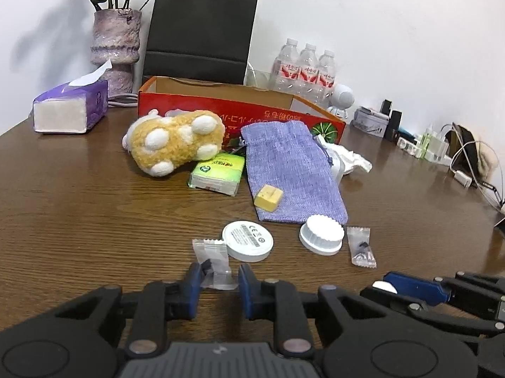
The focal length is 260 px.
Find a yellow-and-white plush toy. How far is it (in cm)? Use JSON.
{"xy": [161, 144], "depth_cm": 25.2}
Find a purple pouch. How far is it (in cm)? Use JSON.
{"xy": [284, 158], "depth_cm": 29.3}
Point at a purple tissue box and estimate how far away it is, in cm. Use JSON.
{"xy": [66, 109], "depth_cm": 33.8}
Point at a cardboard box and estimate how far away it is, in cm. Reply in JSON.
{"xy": [241, 106], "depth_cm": 35.6}
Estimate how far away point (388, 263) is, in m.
0.215
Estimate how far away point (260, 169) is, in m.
0.302
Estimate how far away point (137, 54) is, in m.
0.577
